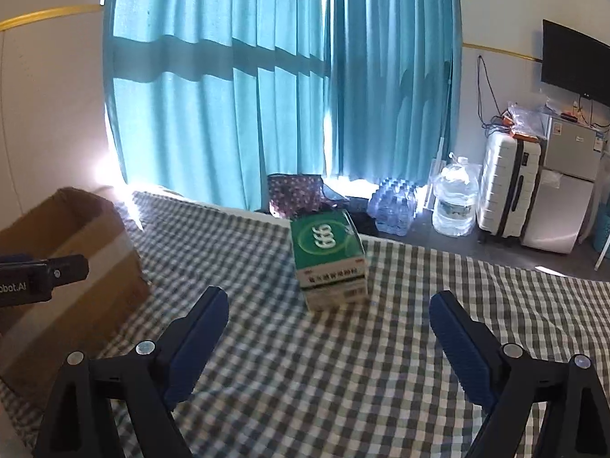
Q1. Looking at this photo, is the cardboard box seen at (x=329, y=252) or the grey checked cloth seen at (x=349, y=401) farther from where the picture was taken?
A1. The cardboard box.

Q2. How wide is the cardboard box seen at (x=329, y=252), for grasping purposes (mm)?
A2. 71 mm.

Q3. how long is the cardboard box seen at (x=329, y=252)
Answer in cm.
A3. 11.2 cm.

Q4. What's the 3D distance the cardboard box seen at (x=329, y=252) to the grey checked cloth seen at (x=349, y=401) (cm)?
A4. 15.2 cm.

